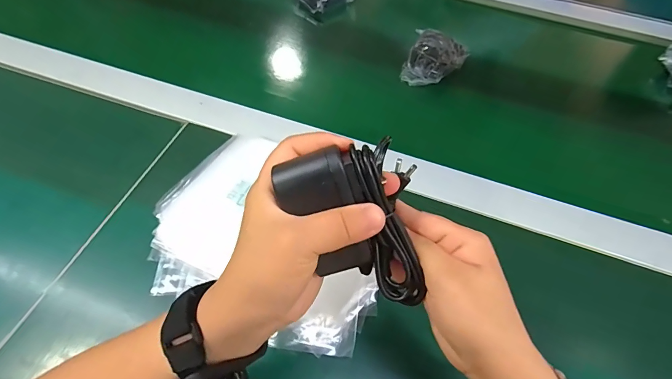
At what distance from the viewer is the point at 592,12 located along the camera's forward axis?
640mm

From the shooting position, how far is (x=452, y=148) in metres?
0.823

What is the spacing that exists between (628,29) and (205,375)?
2.623 ft

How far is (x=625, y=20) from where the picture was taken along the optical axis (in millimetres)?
615

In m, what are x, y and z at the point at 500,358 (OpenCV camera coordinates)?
(0.090, 0.093, 0.198)

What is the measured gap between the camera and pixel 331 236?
0.195 metres

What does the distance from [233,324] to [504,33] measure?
1.315 m

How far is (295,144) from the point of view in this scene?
0.224 m

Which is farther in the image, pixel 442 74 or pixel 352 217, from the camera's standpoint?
pixel 442 74

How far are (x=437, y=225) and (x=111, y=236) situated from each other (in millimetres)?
353

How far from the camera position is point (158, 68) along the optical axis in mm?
1521

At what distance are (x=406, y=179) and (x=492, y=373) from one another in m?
0.120

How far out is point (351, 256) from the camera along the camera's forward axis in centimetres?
22.2

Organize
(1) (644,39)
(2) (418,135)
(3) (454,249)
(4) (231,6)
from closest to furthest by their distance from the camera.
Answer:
(3) (454,249), (1) (644,39), (2) (418,135), (4) (231,6)

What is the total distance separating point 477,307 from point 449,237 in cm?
4.4

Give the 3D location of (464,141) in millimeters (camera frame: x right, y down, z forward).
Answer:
(287, -106, 810)

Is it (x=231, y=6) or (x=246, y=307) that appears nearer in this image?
(x=246, y=307)

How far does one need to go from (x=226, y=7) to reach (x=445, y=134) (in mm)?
1054

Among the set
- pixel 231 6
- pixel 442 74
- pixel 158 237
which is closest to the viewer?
pixel 158 237

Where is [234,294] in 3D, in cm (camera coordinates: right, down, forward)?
(-5.6, 5.8, 20.7)

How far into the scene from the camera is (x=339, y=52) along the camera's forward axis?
1299 mm

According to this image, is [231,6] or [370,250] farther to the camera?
[231,6]

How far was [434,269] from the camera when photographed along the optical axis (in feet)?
0.692
